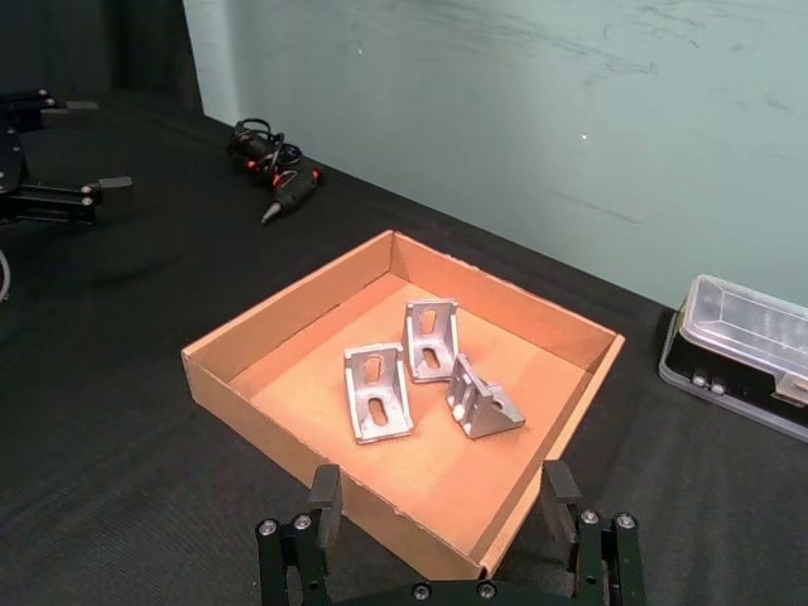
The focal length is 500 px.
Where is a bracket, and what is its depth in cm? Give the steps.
Pixel: (366, 384)
Edge pixels: (371, 346), (384, 439)
Size in pixels = √((384 - 371)² + (439 - 346)²) = 94 px
Physical size ≈ 5.5 cm
Depth = focal length · physical size / size in pixels = 500 · 5.5 / 94 = 29.3 cm
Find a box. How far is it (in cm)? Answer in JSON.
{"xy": [445, 498], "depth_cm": 26.8}
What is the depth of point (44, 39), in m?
0.691
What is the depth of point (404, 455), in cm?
28.7
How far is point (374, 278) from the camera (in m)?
0.418
